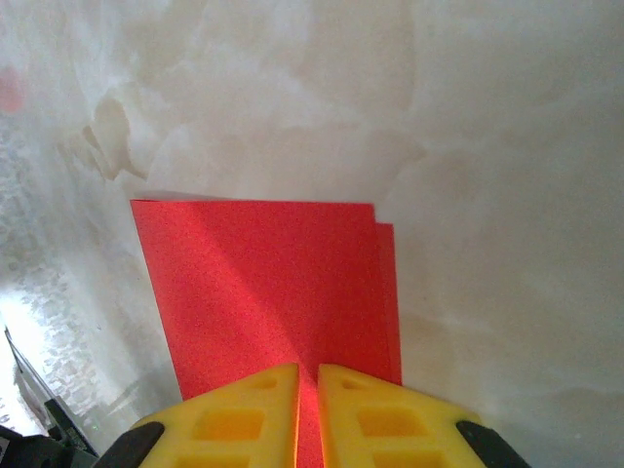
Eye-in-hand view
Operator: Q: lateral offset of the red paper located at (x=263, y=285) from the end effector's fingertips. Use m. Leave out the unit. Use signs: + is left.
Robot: 0.013
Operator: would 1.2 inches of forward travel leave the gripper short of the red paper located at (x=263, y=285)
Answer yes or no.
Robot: no
